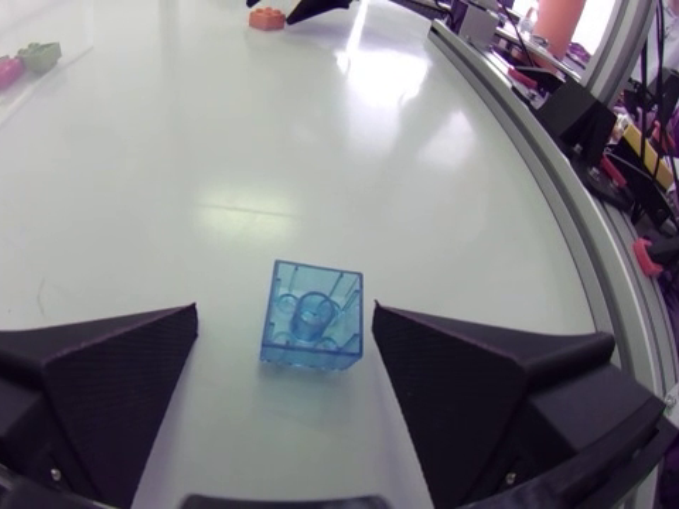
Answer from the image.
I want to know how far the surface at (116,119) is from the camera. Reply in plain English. 16.3 cm from the camera.
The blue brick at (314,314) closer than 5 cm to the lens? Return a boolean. false
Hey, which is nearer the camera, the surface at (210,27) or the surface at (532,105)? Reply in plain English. The nearer one is the surface at (532,105).
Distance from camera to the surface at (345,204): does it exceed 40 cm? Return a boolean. false
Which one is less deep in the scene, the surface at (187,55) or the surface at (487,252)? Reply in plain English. The nearer one is the surface at (487,252).
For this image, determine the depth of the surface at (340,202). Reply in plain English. The surface at (340,202) sits about 16.7 cm away.
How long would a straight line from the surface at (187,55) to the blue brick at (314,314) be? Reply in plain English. 27.2 cm
